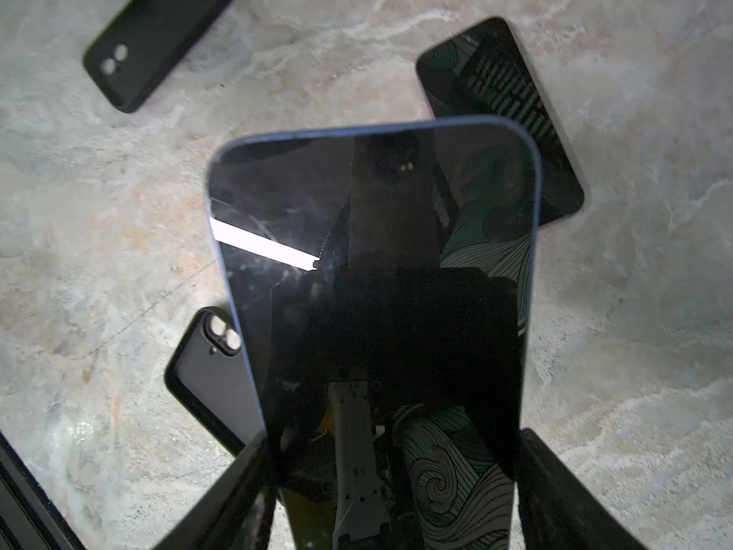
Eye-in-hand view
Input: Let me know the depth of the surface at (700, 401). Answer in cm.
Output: It's roughly 16.9 cm from the lens.
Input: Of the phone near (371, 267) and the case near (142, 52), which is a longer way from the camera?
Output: It's the case.
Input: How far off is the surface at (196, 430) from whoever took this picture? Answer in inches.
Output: That's 10.4 in.
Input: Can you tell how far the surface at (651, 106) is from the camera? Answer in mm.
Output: I'd say 189 mm.
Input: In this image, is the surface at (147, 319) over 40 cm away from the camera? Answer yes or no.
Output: No
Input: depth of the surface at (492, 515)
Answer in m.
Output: Estimated at 0.094 m.
